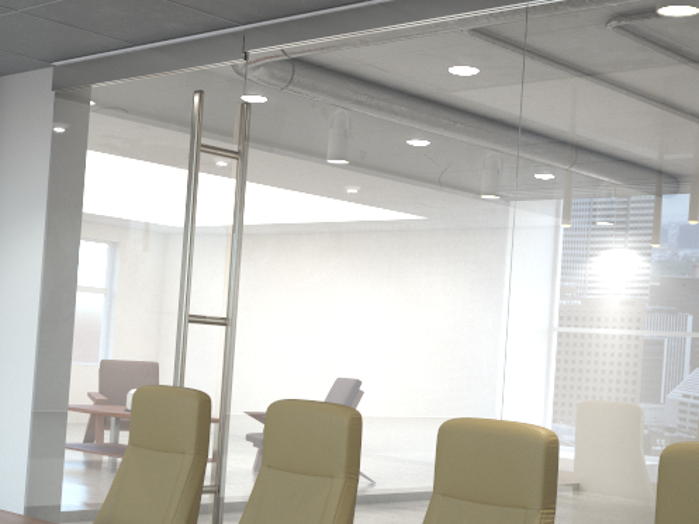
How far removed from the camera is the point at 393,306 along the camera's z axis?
6.55m

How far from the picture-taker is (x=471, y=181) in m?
6.29

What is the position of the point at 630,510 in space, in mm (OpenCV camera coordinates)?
(1244, 1102, 5509)

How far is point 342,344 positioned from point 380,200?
2.66 feet

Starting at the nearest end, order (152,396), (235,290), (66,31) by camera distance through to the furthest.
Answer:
1. (152,396)
2. (235,290)
3. (66,31)

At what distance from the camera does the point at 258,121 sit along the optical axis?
291 inches

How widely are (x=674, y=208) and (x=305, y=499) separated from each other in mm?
2229

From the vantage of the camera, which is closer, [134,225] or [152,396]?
[152,396]

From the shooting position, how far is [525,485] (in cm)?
380

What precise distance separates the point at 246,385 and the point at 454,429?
3374 millimetres

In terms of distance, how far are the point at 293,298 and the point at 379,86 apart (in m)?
1.28

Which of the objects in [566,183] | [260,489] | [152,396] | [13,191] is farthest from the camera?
[13,191]

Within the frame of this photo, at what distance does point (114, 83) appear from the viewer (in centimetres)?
838

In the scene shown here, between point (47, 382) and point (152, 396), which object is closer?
point (152, 396)

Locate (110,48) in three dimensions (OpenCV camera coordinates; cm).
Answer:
(-159, -141, 830)

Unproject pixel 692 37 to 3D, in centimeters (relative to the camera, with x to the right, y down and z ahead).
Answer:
(150, -98, 556)

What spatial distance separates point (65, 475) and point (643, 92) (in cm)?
473

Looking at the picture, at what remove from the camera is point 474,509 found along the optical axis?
391 centimetres

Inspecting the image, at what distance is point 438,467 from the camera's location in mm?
4033

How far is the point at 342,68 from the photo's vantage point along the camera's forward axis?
6.97 metres

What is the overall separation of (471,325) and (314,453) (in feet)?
6.50

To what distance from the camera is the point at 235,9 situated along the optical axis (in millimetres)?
7156
